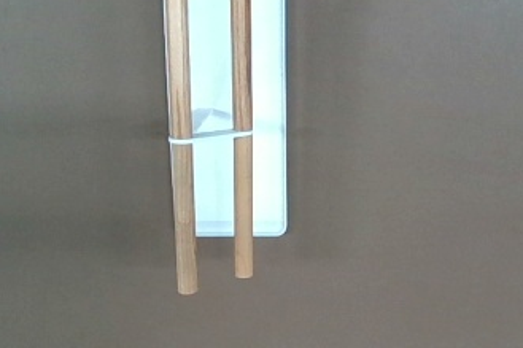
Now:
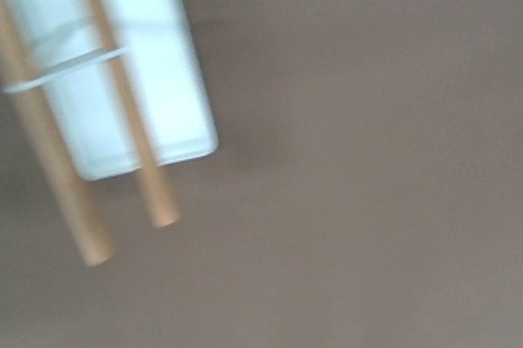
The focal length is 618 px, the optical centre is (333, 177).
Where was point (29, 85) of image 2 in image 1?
[185, 141]
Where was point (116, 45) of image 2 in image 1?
[250, 127]
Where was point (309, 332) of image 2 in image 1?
out of view
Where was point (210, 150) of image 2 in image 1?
[281, 232]
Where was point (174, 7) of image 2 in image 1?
[283, 114]
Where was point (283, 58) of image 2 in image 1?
[357, 170]
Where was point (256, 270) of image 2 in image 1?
out of view
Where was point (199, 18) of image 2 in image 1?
[299, 126]
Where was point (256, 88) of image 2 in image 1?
[330, 190]
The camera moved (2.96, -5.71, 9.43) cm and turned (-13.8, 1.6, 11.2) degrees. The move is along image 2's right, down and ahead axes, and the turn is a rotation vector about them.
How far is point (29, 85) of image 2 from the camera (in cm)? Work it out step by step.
Match in image 1: (185, 141)
Lens distortion: small
Corrected for the turn = (185, 141) rotated by (13.8, -1.6, -11.2) degrees = (141, 20)
Parallax in x = 141 − 29 = 112 px
Pixels from centre = 141 − 333 = -192 px
Depth = (focal length × move right − pixels from centre × move ahead) / parallax = (618 × 2.96 − (-192) × 9.43) / 112 = (1829.28 − (-1810.56)) / 112 = 3639.84 / 112 = 32.5 cm
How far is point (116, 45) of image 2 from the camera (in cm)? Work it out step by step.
Match in image 1: (250, 127)
Lens distortion: small
Corrected for the turn = (250, 127) rotated by (13.8, -1.6, -11.2) degrees = (204, -8)
Parallax in x = 204 − 116 = 88 px
Pixels from centre = 204 − 333 = -129 px
Depth = (focal length × move right − pixels from centre × move ahead) / parallax = (618 × 2.96 − (-129) × 9.43) / 88 = (1829.28 − (-1216.47)) / 88 = 3045.75 / 88 = 34.6 cm
